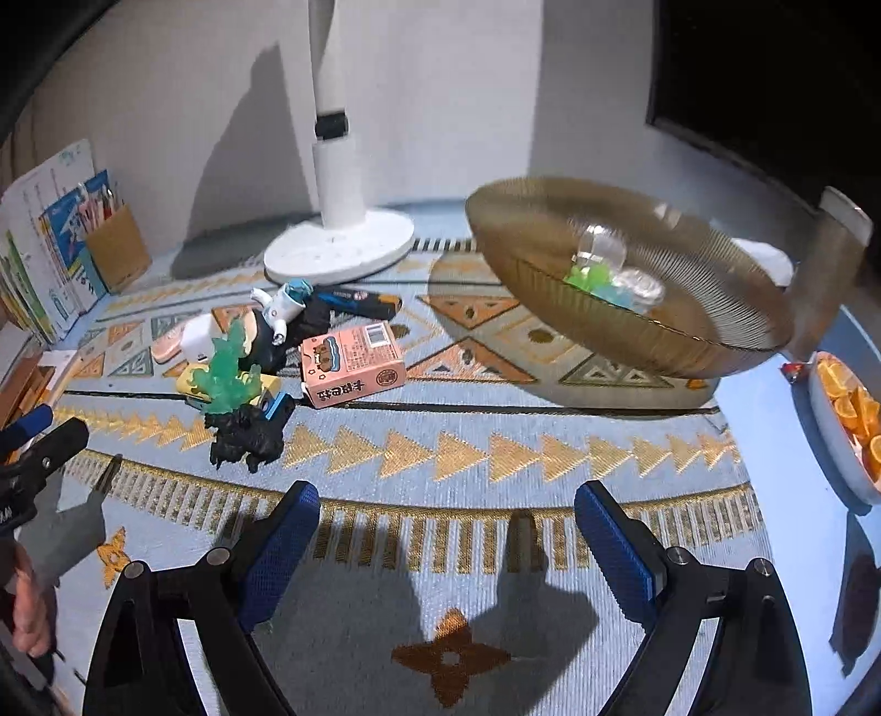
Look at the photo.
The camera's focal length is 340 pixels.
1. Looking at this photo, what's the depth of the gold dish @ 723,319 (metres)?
0.227
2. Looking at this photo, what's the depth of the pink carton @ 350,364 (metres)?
0.181
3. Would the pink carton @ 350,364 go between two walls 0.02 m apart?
No.
